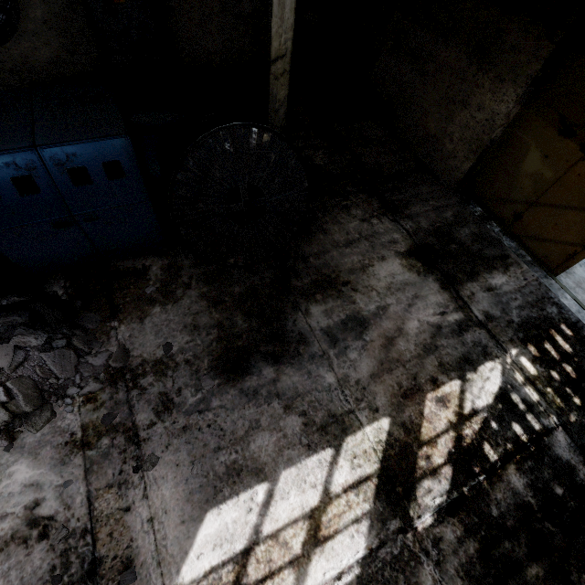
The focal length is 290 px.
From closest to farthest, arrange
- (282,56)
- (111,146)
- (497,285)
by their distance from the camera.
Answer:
(111,146), (497,285), (282,56)

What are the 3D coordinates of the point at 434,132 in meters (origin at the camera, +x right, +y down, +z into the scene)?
(3.34, -3.77, 6.88)

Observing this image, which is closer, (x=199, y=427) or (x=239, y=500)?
(x=239, y=500)

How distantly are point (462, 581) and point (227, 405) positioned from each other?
3362 millimetres

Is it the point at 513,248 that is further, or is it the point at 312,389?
the point at 513,248

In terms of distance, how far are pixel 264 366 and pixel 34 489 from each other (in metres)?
2.94

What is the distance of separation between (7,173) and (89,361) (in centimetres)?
254

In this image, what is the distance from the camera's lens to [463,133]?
6.27m

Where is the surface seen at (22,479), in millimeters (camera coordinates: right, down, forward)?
(-3090, 2138, 3346)

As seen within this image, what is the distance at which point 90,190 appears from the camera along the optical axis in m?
3.98

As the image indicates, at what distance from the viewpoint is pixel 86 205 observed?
4.04 meters

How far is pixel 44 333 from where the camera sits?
3.92 m

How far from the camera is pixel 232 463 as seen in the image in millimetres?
3639

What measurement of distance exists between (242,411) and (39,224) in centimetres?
373

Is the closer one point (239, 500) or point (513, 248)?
point (239, 500)

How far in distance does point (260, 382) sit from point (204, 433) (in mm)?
962

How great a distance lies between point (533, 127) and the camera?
212 inches

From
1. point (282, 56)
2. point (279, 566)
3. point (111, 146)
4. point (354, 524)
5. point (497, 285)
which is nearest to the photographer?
point (279, 566)

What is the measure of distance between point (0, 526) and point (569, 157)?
946 cm

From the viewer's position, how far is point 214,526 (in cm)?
331

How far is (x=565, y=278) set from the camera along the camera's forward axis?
19.6 feet

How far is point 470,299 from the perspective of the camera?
17.5 ft

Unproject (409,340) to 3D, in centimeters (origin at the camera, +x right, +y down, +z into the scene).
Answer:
(190, 78, 478)
